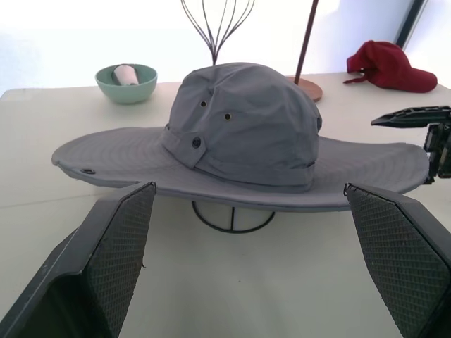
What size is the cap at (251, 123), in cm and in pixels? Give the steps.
Real span: about 14.2 cm
Edge pixels: (172, 108), (318, 137)
Apparent span = sqrt((318 - 172)^2 + (137 - 108)^2) = 149 px
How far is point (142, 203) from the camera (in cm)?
9.0
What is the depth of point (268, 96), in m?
0.23
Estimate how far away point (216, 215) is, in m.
0.32
